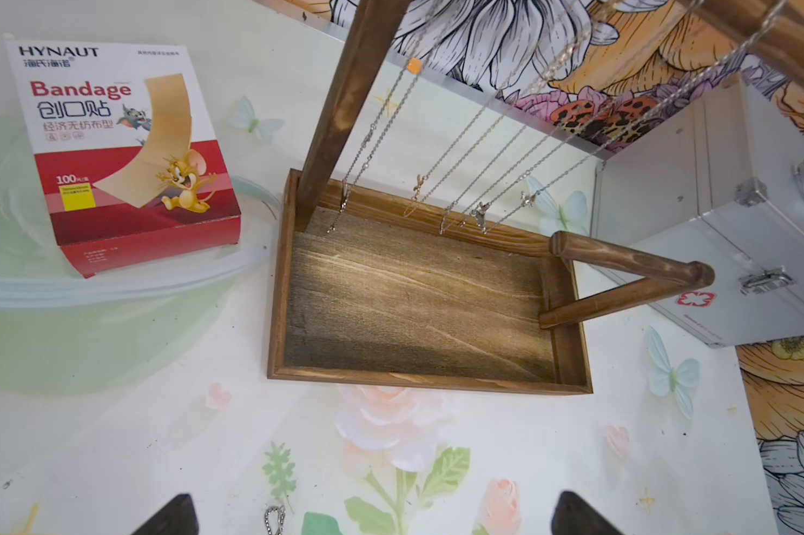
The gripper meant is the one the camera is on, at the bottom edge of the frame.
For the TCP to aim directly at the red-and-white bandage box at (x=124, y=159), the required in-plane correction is 16 cm to the left and 6 cm up.
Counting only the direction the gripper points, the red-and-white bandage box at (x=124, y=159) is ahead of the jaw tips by 18 cm.
